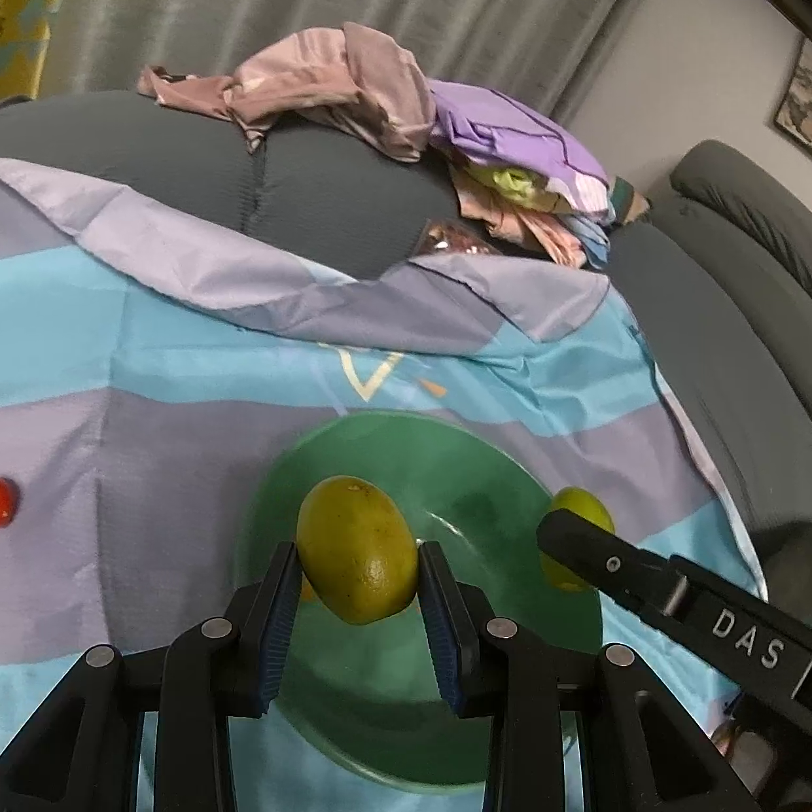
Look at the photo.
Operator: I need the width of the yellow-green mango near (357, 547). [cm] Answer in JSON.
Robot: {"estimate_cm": 3.2}
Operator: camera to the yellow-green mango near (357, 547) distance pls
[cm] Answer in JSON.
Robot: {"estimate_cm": 10.4}
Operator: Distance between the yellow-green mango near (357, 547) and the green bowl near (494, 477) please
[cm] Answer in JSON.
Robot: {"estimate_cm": 18.0}
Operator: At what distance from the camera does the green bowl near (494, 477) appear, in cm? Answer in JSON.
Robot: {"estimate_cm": 26.0}
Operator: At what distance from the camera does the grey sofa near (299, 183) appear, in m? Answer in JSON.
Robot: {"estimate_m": 0.400}
